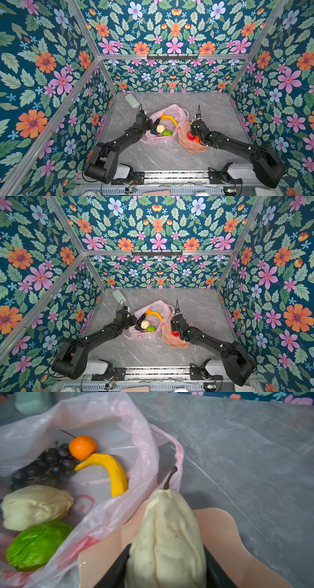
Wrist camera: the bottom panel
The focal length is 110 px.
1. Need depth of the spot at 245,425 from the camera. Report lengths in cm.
Roughly 30 cm.
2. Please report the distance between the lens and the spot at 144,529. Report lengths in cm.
The camera is 8 cm from the spot at 144,529.
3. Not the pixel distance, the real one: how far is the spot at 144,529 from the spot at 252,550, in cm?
It's about 21 cm.
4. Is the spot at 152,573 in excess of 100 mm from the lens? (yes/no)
No.
